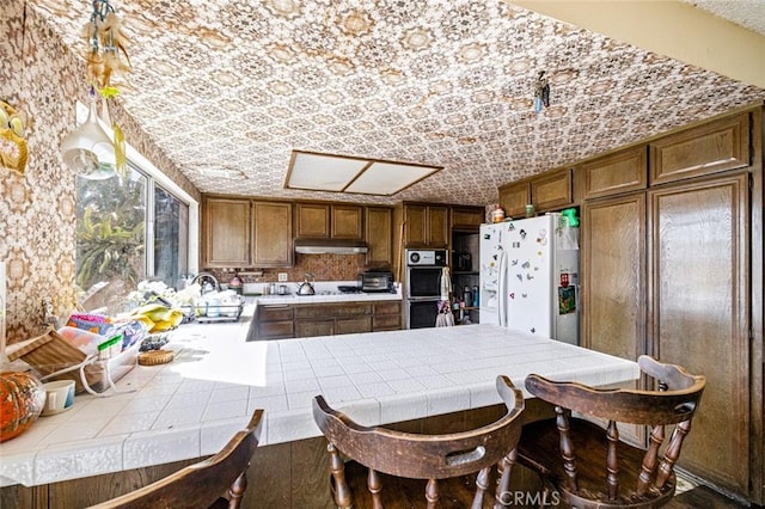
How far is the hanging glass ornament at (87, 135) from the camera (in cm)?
107.6
